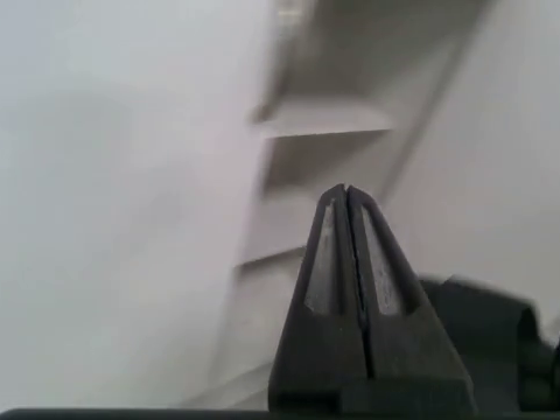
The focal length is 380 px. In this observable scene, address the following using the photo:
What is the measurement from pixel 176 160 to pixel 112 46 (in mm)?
74

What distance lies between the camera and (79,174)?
0.212 m

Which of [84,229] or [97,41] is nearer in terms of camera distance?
[97,41]

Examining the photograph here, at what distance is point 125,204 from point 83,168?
0.112 ft

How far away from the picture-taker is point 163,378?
13.93 inches

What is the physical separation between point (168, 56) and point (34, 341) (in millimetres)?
197

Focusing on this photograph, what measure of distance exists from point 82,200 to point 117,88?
6.6 cm

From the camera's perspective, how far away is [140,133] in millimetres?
221

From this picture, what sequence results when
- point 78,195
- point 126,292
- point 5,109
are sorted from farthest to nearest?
1. point 126,292
2. point 78,195
3. point 5,109

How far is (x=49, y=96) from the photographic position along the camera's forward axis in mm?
186

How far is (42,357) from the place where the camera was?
260 millimetres

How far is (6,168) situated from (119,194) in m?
0.056

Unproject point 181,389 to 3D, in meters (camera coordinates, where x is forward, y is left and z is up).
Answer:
(0.381, 0.099, -0.179)

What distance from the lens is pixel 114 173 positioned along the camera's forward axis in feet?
0.735

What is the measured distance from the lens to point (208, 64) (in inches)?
8.82

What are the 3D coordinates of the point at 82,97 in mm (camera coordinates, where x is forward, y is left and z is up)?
(195, 98, 56)

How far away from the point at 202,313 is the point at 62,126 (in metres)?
0.196

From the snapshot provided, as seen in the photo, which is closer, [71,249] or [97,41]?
[97,41]

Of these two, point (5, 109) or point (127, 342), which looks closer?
point (5, 109)

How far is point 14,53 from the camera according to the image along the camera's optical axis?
0.171 meters

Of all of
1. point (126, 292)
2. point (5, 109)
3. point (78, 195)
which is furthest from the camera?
point (126, 292)

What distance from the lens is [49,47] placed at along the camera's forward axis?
0.579 feet

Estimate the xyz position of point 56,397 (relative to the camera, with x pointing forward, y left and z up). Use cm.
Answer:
(28.6, 16.4, -13.8)
